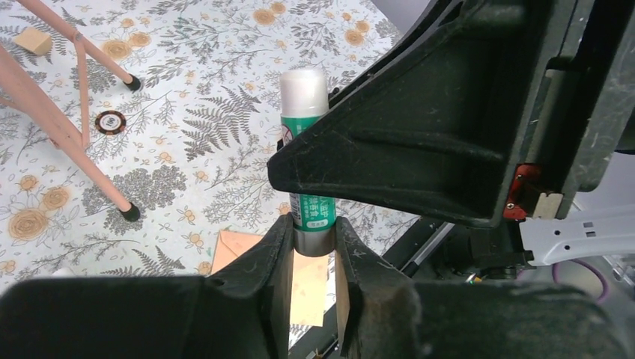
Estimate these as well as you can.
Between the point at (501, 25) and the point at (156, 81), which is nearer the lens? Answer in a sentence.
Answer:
The point at (501, 25) is closer to the camera.
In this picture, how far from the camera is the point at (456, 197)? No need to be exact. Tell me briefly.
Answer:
Depth: 113 millimetres.
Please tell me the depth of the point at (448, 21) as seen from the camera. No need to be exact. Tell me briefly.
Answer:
92 millimetres or so.
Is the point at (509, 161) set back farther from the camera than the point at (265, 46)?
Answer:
No.
